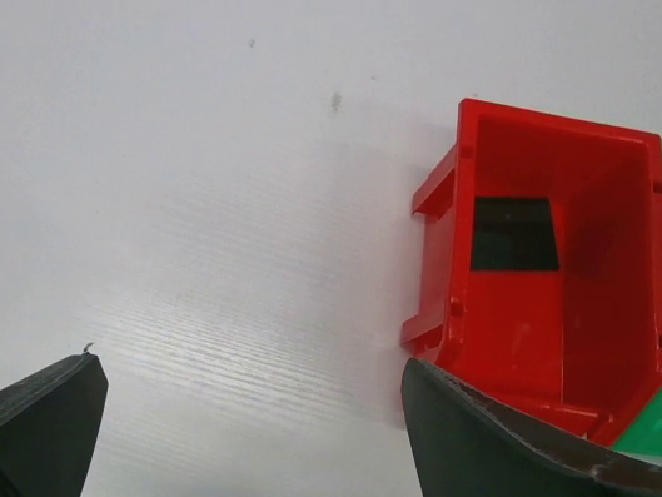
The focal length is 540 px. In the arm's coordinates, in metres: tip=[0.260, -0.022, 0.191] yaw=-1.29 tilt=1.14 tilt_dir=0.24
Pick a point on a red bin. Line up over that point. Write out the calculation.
Red bin: pixel (542, 319)
Where the gripper would land: (238, 409)
Error right in the image: about 0.198 m
Error up in the image: about 0.059 m
Image right, in the arm's axes = (cos(yaw), sin(yaw)) = (cos(-1.29), sin(-1.29)) = (0.277, -0.961)
Image up, in the arm's axes = (-sin(yaw), cos(yaw)) = (0.961, 0.277)
Move = error right * image right + error up * image up = 0.198 * (0.277, -0.961) + 0.059 * (0.961, 0.277) = (0.112, -0.174) m
New position = tip + move = (0.260, -0.022) + (0.112, -0.174) = (0.372, -0.196) m
Length of the move = sqrt(0.112^2 + (-0.174)^2) = 0.207 m
Lined up to begin with (within 0.02 m)? 0.207 >= 0.02, so no
